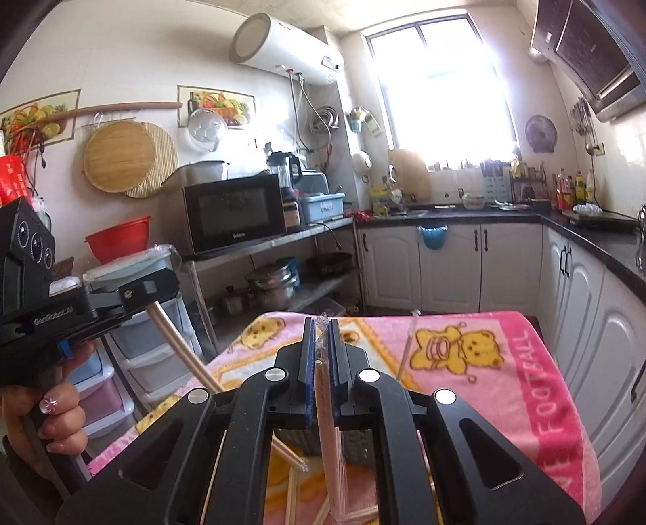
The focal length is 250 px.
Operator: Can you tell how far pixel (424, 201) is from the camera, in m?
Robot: 1.857 m
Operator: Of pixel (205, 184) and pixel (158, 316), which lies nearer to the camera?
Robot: pixel (158, 316)
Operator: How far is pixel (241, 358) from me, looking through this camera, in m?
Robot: 0.576 m
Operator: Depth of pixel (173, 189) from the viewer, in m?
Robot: 0.865 m
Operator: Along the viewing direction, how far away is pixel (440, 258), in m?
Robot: 1.406 m
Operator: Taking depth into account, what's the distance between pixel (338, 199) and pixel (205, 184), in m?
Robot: 0.973 m
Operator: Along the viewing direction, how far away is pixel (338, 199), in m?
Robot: 1.605 m
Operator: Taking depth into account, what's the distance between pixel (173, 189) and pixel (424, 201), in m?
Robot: 1.780 m
